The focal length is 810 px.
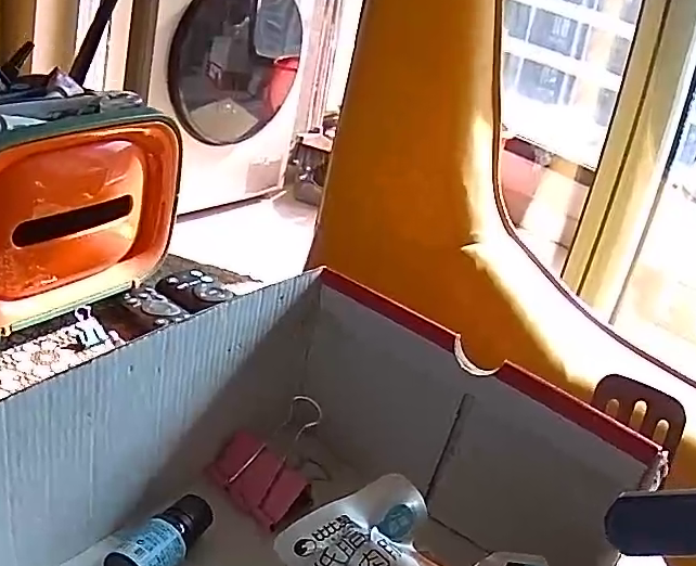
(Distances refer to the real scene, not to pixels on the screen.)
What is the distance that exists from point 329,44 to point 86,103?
1.961 meters

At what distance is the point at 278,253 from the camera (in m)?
2.058

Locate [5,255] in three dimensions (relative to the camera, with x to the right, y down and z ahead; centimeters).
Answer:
(-20.4, -2.1, 46.0)

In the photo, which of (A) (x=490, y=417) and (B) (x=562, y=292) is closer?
(A) (x=490, y=417)

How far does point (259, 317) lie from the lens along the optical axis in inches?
16.03

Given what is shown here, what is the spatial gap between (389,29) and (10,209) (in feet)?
1.383

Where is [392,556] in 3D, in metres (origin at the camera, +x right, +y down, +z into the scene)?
(0.021, 0.111, 0.322)

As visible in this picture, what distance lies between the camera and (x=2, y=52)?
156.3 cm

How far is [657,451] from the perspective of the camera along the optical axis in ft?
1.190

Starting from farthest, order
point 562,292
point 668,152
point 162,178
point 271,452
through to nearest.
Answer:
1. point 668,152
2. point 562,292
3. point 162,178
4. point 271,452

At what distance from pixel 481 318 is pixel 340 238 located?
0.531ft

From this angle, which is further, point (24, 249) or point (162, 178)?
point (162, 178)

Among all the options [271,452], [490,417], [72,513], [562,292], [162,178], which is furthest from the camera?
[562,292]

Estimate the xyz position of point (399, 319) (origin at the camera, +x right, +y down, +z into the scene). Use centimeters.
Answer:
(2.7, 1.8, 42.3)

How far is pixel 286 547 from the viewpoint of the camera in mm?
335

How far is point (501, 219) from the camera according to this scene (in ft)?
2.643

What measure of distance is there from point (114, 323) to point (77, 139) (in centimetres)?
14.0

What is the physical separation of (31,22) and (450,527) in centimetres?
145.3

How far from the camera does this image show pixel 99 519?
353 millimetres

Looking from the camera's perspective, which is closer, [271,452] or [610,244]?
[271,452]

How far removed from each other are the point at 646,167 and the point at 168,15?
113.1cm

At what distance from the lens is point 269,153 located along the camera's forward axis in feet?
7.602

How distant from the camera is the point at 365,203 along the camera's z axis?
2.581 feet
